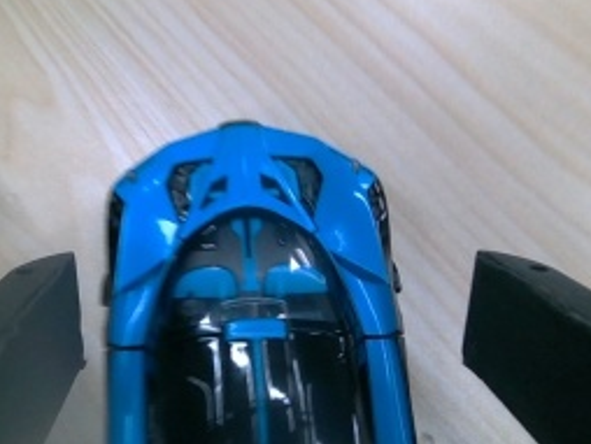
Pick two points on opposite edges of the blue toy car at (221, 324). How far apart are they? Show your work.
Actual size ≈ 6.1 cm
Edges: (110, 324), (399, 324)
Size in pixels = 399 - 110 = 289 px
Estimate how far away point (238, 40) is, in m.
0.169
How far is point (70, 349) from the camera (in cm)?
9.5
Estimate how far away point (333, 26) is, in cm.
17.0
